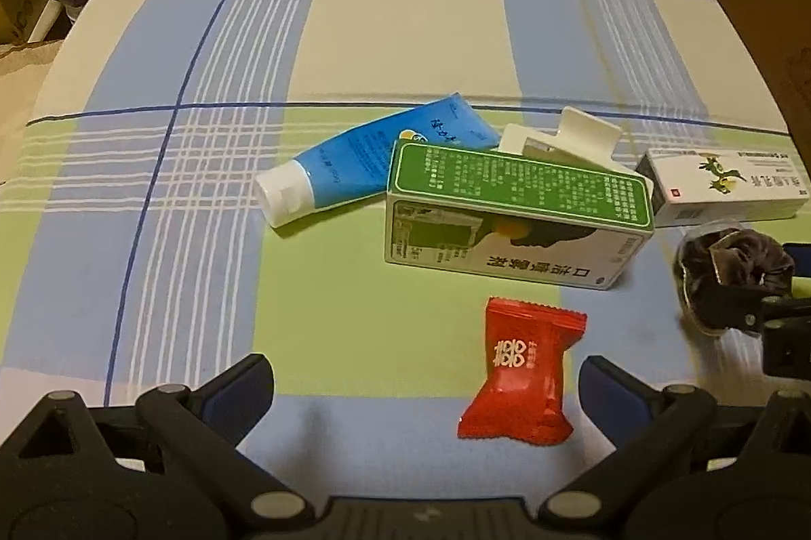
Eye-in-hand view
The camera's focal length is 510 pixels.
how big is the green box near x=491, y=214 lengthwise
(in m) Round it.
Approximately 0.11 metres
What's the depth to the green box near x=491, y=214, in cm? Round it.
Approximately 21 centimetres
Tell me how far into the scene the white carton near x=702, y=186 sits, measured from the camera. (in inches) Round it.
Approximately 10 inches
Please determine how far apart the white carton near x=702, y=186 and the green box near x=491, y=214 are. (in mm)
Approximately 143 millimetres
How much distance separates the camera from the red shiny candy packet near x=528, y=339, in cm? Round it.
Approximately 21 centimetres
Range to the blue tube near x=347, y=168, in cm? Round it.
Approximately 25 centimetres
